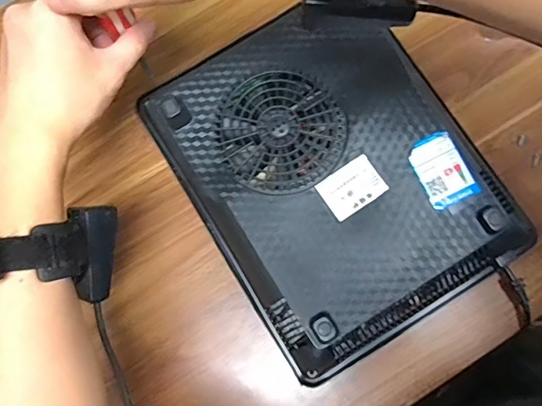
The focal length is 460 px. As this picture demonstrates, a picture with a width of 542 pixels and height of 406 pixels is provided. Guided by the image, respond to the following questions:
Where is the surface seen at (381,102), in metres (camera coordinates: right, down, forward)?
(0.106, -0.097, 0.436)

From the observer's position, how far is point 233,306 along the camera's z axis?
476mm

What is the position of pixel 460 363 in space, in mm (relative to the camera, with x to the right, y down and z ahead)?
(187, 157, 449)

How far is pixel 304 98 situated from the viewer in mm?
444

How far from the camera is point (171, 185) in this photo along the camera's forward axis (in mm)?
480

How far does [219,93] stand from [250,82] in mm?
32

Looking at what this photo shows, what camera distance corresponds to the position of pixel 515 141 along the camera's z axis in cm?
47.5

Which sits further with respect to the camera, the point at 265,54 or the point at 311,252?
the point at 265,54

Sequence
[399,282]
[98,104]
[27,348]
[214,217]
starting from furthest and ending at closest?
[214,217] → [399,282] → [98,104] → [27,348]

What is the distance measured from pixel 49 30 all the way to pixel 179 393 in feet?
1.14

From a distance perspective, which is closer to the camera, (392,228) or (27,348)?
(27,348)

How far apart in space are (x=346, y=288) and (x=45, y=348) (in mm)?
243

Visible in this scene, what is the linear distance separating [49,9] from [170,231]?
24.2cm

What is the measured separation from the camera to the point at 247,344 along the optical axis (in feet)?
1.54

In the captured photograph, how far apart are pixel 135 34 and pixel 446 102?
0.32 m

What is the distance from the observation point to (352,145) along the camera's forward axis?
0.43m

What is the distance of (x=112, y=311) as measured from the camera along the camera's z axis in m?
0.47

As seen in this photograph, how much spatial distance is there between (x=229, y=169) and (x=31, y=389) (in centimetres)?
24.6

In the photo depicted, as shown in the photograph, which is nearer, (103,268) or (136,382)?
(103,268)

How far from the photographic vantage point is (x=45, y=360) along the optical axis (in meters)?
0.28

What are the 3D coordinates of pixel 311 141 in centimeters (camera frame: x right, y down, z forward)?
(3.9, -5.9, 44.1)

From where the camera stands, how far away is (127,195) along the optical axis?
47.6 centimetres

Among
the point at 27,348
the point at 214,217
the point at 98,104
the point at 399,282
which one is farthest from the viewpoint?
the point at 214,217
